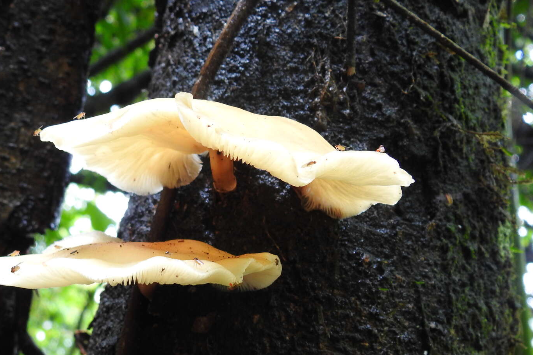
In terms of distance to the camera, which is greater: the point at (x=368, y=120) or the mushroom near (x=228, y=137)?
point at (x=368, y=120)
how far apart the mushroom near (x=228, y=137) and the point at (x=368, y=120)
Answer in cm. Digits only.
8.8
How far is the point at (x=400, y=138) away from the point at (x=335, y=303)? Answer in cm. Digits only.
7.8
